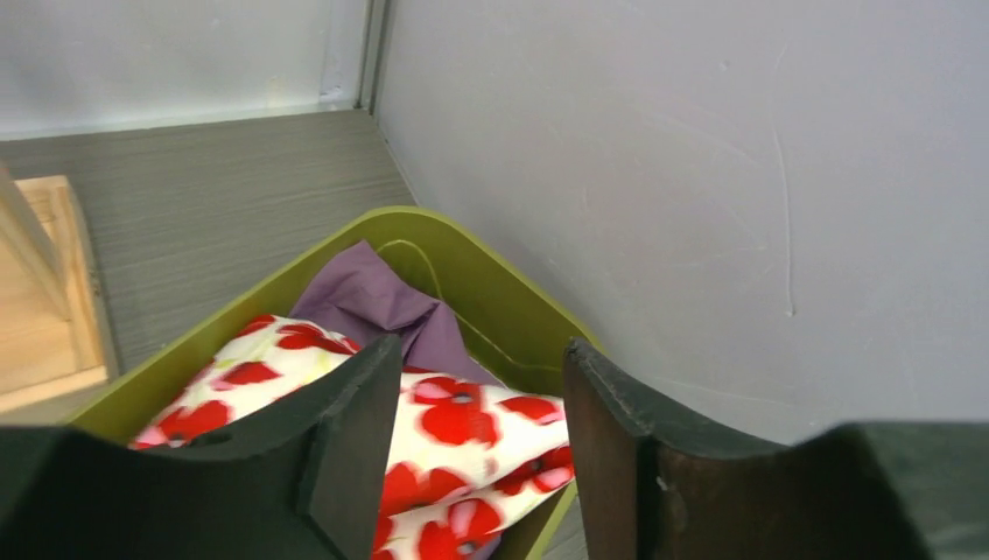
(1) How far the fingers are from the bin at (517,326)?
Solution: 0.346 m.
